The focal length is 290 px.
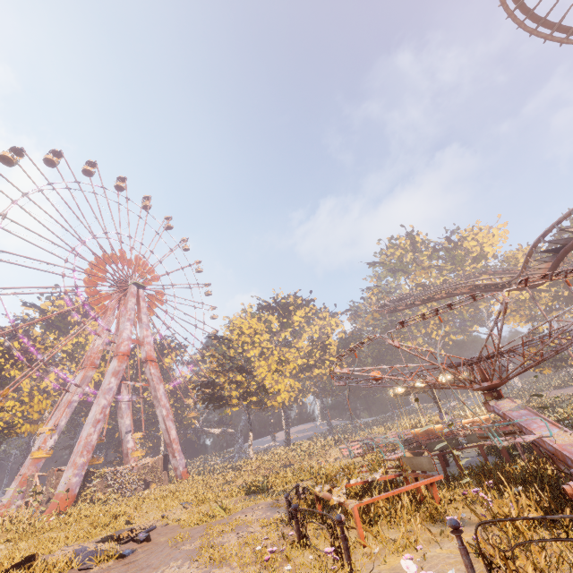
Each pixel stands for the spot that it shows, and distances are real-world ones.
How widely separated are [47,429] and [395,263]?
6605 centimetres

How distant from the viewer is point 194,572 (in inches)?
229

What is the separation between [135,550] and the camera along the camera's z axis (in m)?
9.91

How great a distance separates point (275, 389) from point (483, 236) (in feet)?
165

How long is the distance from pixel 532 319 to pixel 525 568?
62.8 m

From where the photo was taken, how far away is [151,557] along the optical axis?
8.28 metres

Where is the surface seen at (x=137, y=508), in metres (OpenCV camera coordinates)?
(-9.00, 13.43, 17.30)

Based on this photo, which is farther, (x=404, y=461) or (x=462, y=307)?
(x=462, y=307)

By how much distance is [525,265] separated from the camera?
18297 mm

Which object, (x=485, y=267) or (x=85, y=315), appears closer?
(x=485, y=267)

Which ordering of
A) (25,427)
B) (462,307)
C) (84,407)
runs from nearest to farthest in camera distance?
(25,427) < (462,307) < (84,407)

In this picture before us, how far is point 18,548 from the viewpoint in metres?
14.3

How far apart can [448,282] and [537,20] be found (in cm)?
4765

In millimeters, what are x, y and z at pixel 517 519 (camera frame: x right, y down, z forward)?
(2670, 2701, 3318)

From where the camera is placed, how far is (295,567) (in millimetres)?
5195

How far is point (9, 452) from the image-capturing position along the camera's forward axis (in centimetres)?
7888

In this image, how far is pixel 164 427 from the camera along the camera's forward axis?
37.2 metres

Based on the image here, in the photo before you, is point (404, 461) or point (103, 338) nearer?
point (404, 461)

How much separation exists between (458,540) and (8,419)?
4549cm

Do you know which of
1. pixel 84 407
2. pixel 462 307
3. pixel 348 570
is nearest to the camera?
pixel 348 570

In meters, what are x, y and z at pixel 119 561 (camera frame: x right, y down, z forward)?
(-5.31, 8.75, 9.11)

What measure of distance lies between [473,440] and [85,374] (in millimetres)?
41826

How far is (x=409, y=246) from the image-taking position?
233 feet
